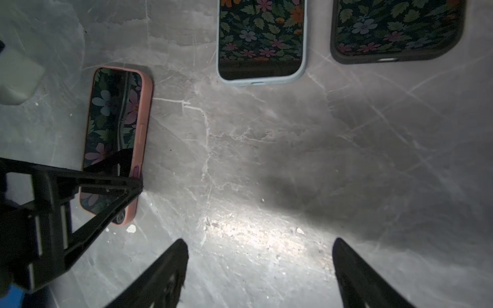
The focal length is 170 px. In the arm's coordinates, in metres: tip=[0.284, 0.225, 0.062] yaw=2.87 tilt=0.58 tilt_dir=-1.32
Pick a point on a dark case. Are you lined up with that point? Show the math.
Dark case: at (397, 26)
Going straight down, the gripper lands at: (274, 215)
Error right in the picture ≈ 0.083 m
Error up in the picture ≈ 0.125 m
Picture right, in the arm's axes = (cos(yaw), sin(yaw)) = (cos(2.87), sin(2.87)) = (-0.963, 0.268)
Picture up, in the arm's axes = (-sin(yaw), cos(yaw)) = (-0.268, -0.963)
Move = error right × picture right + error up × picture up = 0.083 × (-0.963, 0.268) + 0.125 × (-0.268, -0.963) = (-0.113, -0.098) m
Target = tip + move = (0.284, 0.225) + (-0.113, -0.098) = (0.171, 0.127) m
Length of the move = √((-0.113)² + (-0.098)²) = 0.150 m
Lined up (within 0.02 m)? 0.150 ≥ 0.02, so no
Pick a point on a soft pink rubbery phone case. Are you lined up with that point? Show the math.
Soft pink rubbery phone case: at (145, 114)
Going straight down, the gripper lands at: (274, 215)
Error right in the picture ≈ -0.129 m
Error up in the picture ≈ 0.084 m
Picture right, in the arm's axes = (cos(yaw), sin(yaw)) = (cos(2.87), sin(2.87)) = (-0.963, 0.268)
Picture up, in the arm's axes = (-sin(yaw), cos(yaw)) = (-0.268, -0.963)
Move = error right × picture right + error up × picture up = -0.129 × (-0.963, 0.268) + 0.084 × (-0.268, -0.963) = (0.102, -0.115) m
Target = tip + move = (0.284, 0.225) + (0.102, -0.115) = (0.386, 0.110) m
Length of the move = √(0.102² + (-0.115)²) = 0.154 m
Lined up (within 0.02 m)? 0.154 ≥ 0.02, so no
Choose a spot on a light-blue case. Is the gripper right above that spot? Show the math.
Light-blue case: at (261, 40)
Going straight down, the gripper lands at: (274, 215)
Error right in the picture ≈ -0.007 m
Error up in the picture ≈ 0.130 m
Picture right, in the arm's axes = (cos(yaw), sin(yaw)) = (cos(2.87), sin(2.87)) = (-0.963, 0.268)
Picture up, in the arm's axes = (-sin(yaw), cos(yaw)) = (-0.268, -0.963)
Move = error right × picture right + error up × picture up = -0.007 × (-0.963, 0.268) + 0.130 × (-0.268, -0.963) = (-0.028, -0.127) m
Target = tip + move = (0.284, 0.225) + (-0.028, -0.127) = (0.256, 0.098) m
Length of the move = √((-0.028)² + (-0.127)²) = 0.130 m
Lined up (within 0.02 m)? 0.130 ≥ 0.02, so no
